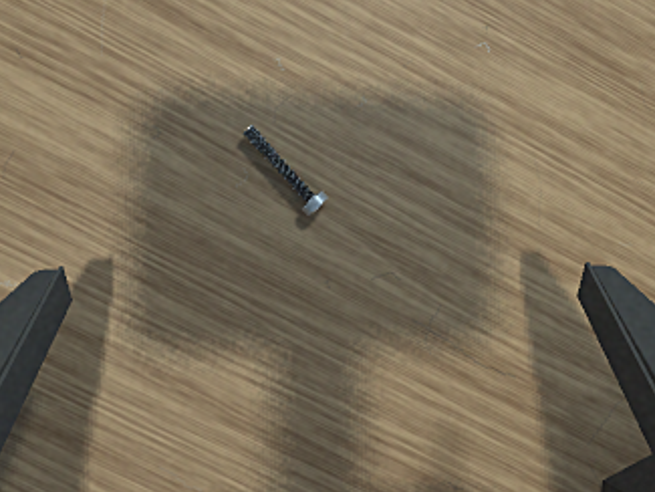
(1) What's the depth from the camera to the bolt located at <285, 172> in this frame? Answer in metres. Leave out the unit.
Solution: 0.132
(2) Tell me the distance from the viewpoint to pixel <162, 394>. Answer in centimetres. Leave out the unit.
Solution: 13.1
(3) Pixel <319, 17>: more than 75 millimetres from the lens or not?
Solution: Yes.
